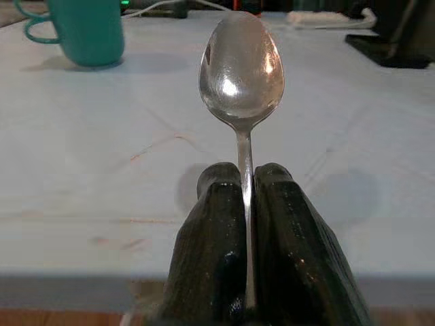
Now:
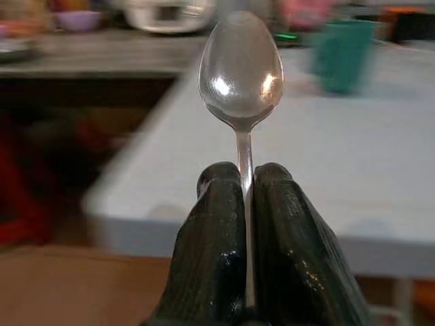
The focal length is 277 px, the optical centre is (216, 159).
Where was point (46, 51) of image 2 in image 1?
out of view
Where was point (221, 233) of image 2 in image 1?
on the gripper
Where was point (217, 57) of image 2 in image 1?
moved
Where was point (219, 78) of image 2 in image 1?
moved
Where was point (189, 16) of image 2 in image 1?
out of view
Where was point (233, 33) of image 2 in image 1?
moved
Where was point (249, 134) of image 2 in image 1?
moved
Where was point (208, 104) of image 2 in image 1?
moved
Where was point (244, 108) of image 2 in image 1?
moved
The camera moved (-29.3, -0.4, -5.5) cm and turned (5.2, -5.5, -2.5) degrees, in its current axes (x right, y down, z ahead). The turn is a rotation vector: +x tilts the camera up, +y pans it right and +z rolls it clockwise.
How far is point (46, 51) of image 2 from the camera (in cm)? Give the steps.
In image 1: out of view, so can't triangulate
Estimated depth ≈ 81.1 cm
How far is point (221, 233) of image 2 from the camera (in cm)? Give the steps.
In image 1: it moves with the camera, so can't triangulate
Estimated depth ≈ 6.1 cm
